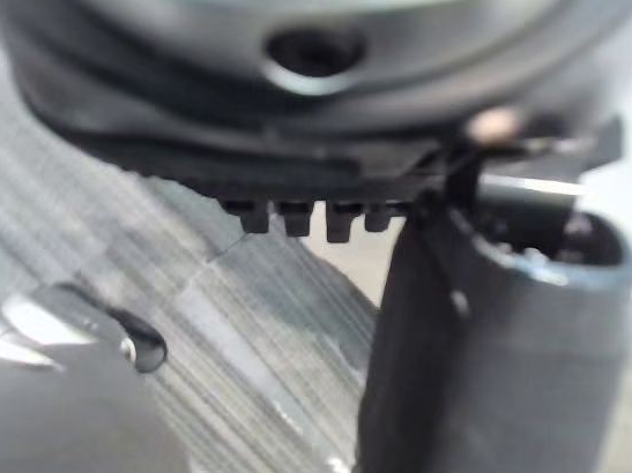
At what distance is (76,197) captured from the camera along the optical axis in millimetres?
524

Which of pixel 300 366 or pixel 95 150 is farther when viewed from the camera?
pixel 300 366

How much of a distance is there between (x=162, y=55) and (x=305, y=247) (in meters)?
0.569

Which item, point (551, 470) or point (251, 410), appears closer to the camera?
point (551, 470)

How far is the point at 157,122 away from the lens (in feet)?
0.185

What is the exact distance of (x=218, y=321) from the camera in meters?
0.569

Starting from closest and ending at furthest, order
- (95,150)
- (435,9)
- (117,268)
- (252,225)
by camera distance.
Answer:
(435,9) → (95,150) → (252,225) → (117,268)

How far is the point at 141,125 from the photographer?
0.057m

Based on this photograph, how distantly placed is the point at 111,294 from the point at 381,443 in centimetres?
57.0

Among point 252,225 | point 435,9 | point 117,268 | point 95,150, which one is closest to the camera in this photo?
point 435,9

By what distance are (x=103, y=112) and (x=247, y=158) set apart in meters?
0.023

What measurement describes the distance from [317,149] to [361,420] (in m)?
0.058

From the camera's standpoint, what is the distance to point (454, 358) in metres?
0.050

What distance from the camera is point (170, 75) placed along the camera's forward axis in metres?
0.050

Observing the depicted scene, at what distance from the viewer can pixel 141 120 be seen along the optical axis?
56 millimetres

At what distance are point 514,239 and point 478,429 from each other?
0.095 feet

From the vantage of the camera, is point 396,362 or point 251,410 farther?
point 251,410

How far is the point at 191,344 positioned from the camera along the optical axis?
0.554 meters

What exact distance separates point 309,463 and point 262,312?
0.288 meters

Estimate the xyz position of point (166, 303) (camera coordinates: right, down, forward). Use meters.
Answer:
(-0.238, 0.108, 0.547)

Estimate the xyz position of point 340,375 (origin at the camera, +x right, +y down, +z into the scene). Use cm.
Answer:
(4.5, 25.8, 62.9)

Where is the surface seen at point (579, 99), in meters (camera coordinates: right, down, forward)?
(0.039, -0.020, 0.051)

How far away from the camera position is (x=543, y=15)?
0.144ft
